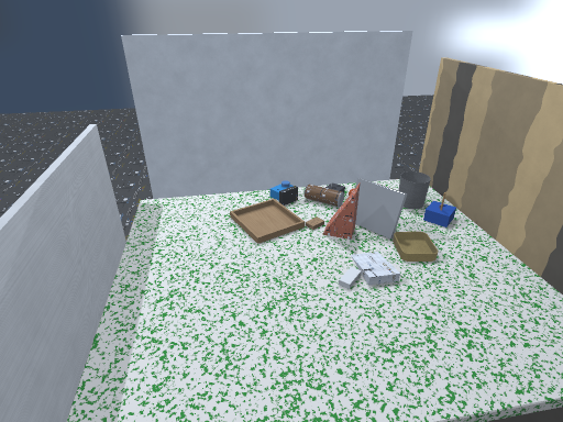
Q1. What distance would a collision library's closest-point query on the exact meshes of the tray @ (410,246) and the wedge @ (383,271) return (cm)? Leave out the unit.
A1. 5

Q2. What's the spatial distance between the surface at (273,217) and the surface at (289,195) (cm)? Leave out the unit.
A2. 12

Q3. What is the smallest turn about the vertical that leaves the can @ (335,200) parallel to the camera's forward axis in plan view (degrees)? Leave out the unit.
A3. 59

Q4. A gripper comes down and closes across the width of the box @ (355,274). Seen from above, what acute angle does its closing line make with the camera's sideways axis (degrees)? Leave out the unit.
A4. 36

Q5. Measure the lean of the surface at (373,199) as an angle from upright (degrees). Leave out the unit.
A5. 18

